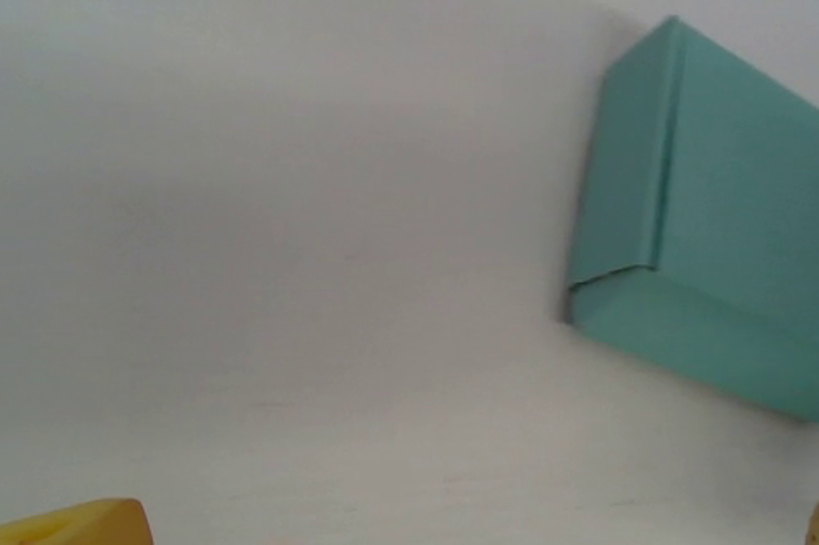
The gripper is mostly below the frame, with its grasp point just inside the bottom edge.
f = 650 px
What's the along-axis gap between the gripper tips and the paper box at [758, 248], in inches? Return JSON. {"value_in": 5.1}
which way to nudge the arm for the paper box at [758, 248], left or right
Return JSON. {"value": "right"}
